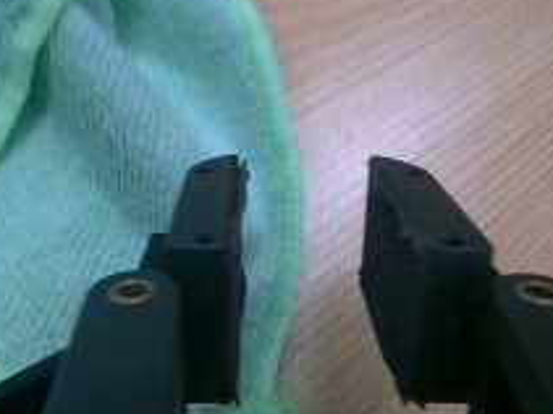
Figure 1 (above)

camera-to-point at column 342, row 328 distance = 122 mm
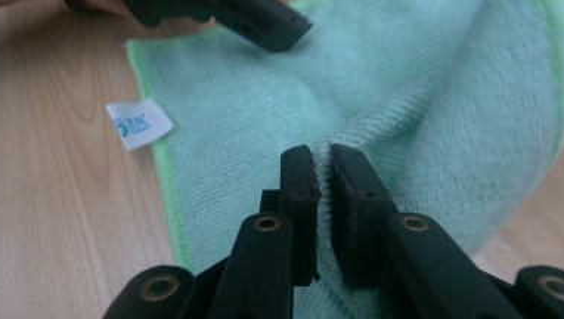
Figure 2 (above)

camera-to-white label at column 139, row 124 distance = 157 mm
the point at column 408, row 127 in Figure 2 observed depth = 111 mm
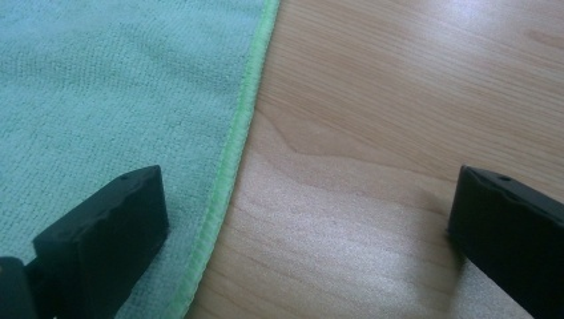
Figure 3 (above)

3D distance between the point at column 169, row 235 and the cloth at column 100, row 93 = 60 mm
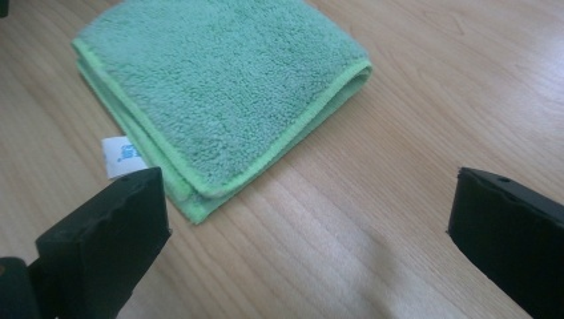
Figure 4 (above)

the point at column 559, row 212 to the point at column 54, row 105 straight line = 218 mm
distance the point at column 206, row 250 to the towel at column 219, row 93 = 73 mm
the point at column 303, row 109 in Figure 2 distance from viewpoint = 145 mm
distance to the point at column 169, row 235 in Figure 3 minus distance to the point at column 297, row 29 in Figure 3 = -55 mm
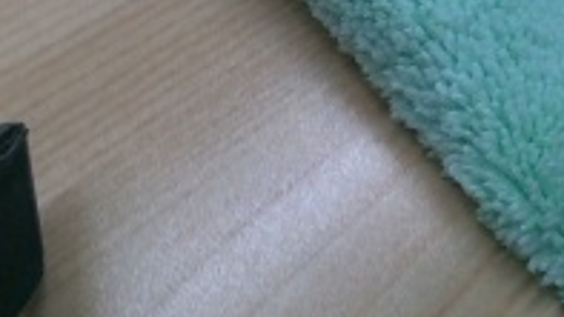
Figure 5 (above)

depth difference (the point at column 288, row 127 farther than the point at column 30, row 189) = 26 mm
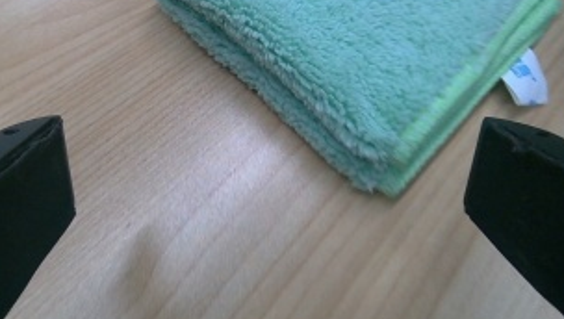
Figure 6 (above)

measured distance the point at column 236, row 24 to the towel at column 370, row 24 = 47 mm
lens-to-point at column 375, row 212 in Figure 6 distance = 142 mm
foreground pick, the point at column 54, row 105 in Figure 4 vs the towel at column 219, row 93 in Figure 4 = the towel at column 219, row 93 in Figure 4
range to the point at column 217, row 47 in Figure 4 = 152 mm
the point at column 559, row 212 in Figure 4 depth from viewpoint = 63 mm
